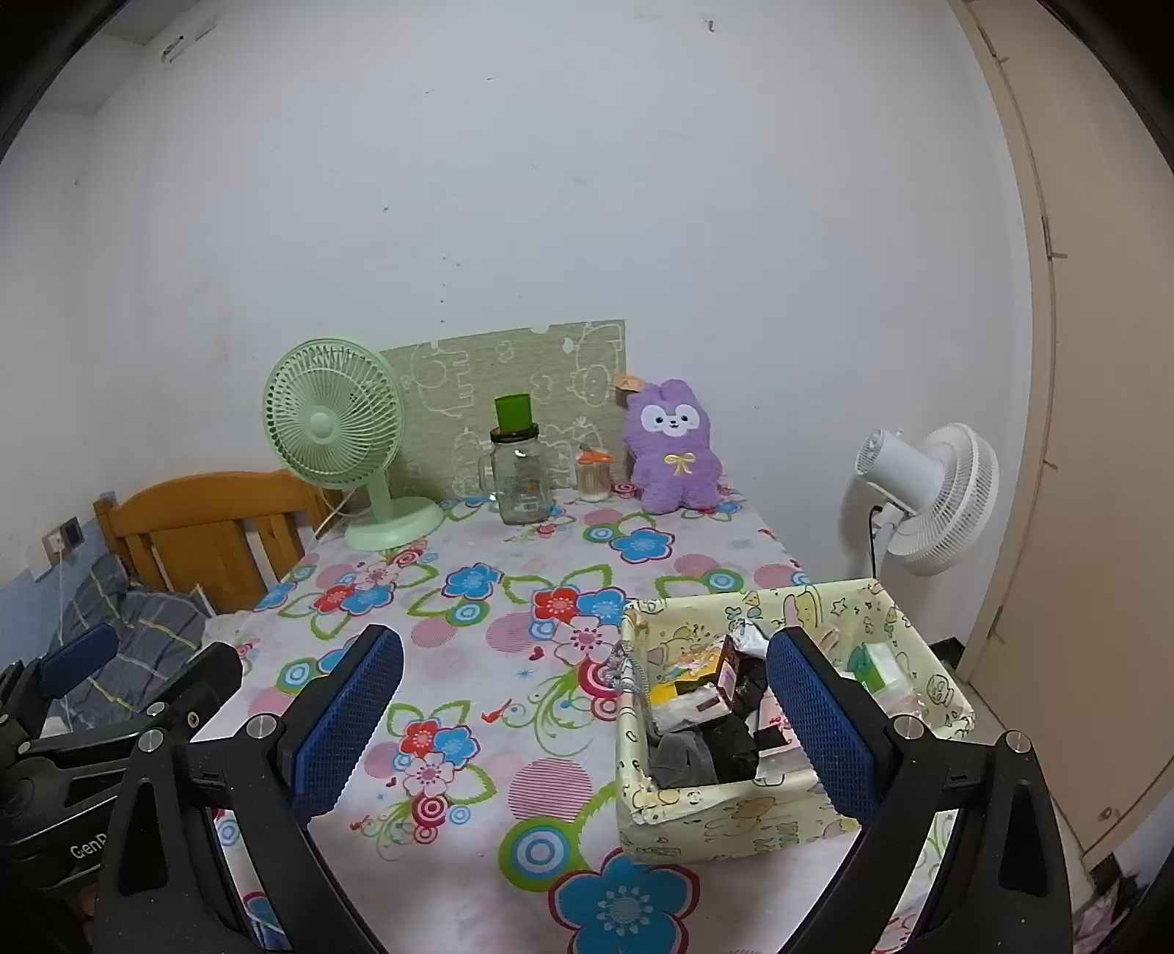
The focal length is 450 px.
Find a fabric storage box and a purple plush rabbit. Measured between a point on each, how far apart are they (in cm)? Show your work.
Fabric storage box: at (734, 814), depth ≈ 16.5 cm
Purple plush rabbit: at (675, 448), depth ≈ 65.6 cm
Gap across the image ≈ 23.4 cm
Depth gap = 65.6 - 16.5 = 49.1 cm
Distance = √(gap across the image² + depth gap²) = √(23.4² + 49.1²) = 54.4 cm
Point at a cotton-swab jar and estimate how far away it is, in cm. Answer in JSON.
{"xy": [593, 475], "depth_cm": 71.5}
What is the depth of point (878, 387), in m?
0.744
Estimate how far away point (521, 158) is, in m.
0.587
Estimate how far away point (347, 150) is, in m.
0.547
